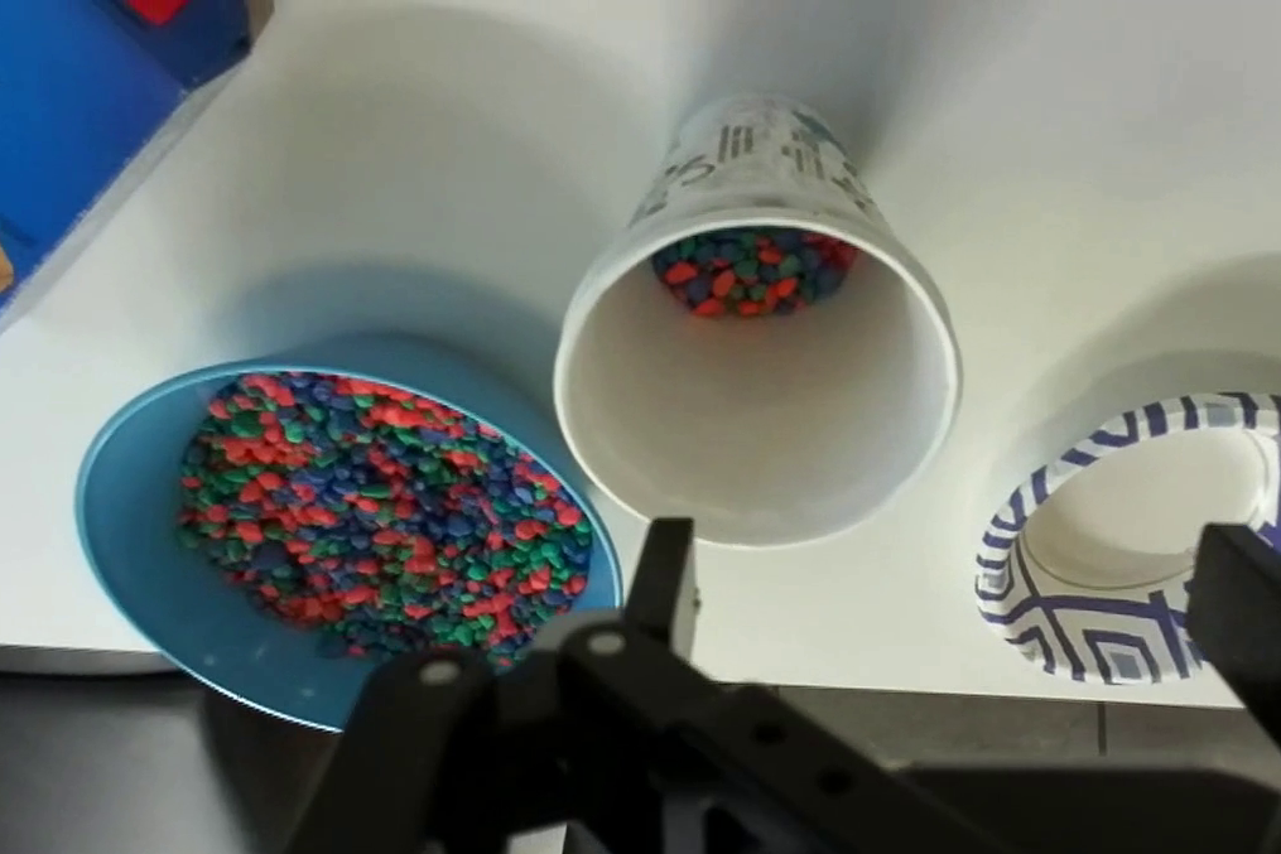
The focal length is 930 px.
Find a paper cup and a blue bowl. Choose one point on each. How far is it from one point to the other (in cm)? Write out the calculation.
Paper cup: pixel (755, 424), depth ~ 25.8 cm
Blue bowl: pixel (250, 657), depth ~ 35.4 cm
Gap in the image plane ~ 21.2 cm
Depth gap = 35.4 - 25.8 = 9.6 cm
Distance = sqrt(gap in the image plane**2 + depth gap**2) = sqrt(21.2**2 + 9.6**2) = 23.3 cm
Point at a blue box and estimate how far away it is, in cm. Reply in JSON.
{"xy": [77, 77], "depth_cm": 23.7}
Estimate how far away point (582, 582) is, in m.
0.35
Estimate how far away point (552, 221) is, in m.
0.31
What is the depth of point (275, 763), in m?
1.00
